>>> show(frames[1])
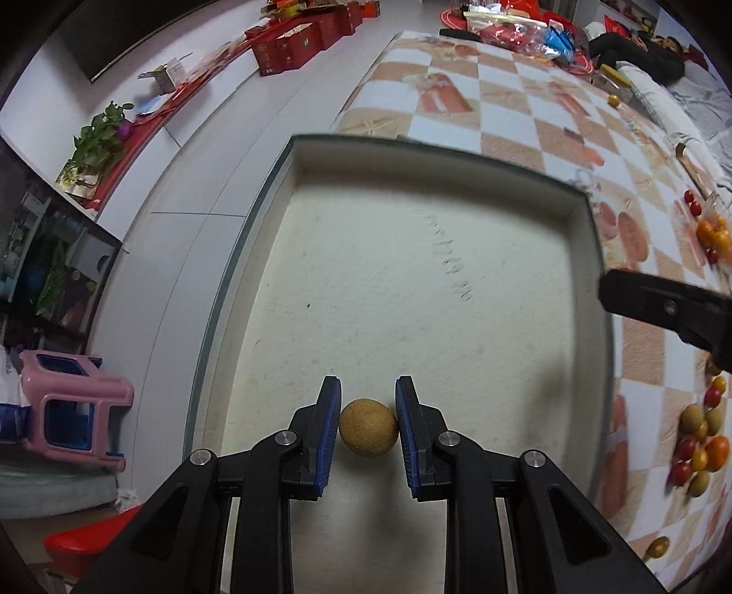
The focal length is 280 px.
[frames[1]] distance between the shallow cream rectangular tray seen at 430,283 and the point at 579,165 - 217mm.
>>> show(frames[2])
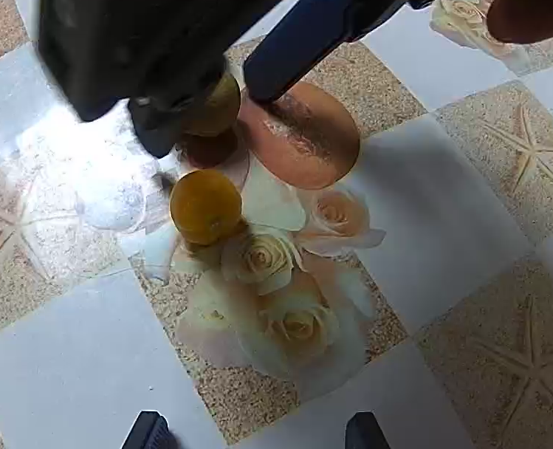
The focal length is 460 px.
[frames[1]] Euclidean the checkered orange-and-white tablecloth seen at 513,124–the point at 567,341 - 220mm.
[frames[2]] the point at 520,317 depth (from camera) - 138mm.
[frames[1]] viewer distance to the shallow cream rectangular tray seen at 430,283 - 157mm.
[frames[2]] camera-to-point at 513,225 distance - 154mm.
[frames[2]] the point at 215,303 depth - 135mm.
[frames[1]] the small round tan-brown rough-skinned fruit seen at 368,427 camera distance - 111mm.
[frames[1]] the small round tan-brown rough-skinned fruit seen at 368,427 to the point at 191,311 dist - 911mm.
